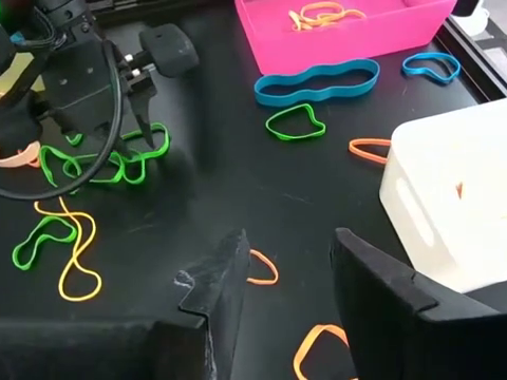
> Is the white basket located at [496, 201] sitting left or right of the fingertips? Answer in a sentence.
To center on the white basket located at [496, 201], the arm must translate right.
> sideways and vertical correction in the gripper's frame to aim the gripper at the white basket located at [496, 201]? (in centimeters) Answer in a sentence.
To center the white basket located at [496, 201] on the tool axis, the gripper moves 21.1 centimetres right and 6.9 centimetres down.
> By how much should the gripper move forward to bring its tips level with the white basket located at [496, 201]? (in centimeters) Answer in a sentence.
The white basket located at [496, 201] lies ahead of the gripper tips, along the gripper axis, by 20.0 centimetres.
